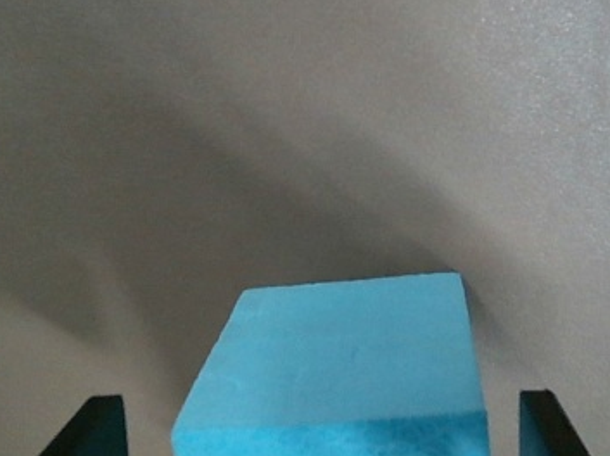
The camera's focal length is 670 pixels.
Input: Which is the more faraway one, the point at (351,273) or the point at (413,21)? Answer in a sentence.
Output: Comparing how far the point at (351,273) and the point at (413,21) are from the camera, the farther is the point at (351,273).
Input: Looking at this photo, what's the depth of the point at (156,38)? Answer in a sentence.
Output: The point at (156,38) sits 16.6 cm from the camera.
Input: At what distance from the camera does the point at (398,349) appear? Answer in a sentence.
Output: The camera is separated from the point at (398,349) by 14.5 cm.
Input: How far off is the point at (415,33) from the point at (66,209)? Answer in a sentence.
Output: Measured point to point, the point at (66,209) and the point at (415,33) are 10.3 cm apart.
